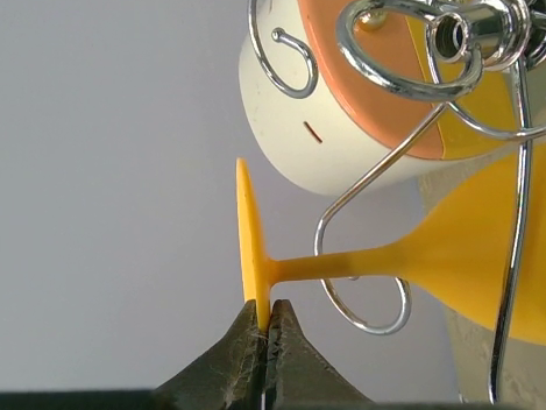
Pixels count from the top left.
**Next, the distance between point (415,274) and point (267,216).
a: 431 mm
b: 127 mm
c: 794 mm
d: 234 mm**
a: 431 mm

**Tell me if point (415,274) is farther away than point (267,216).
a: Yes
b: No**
b: No

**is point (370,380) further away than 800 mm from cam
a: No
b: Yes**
a: No

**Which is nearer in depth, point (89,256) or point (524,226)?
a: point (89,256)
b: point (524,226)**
b: point (524,226)

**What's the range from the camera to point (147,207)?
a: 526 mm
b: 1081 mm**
a: 526 mm

